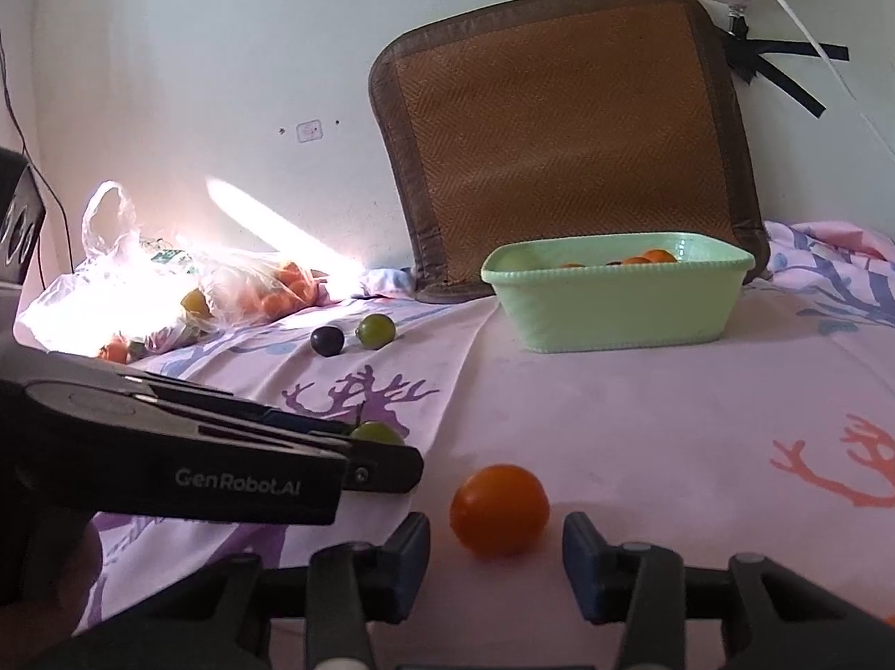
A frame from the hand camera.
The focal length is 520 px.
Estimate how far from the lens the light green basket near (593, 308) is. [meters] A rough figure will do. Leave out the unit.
0.30

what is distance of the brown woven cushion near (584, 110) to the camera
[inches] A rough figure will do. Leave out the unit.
19

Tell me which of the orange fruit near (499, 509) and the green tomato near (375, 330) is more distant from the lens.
green tomato

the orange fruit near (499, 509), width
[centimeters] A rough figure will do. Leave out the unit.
3

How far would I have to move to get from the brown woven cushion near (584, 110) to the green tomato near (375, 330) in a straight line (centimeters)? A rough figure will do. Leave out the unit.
33

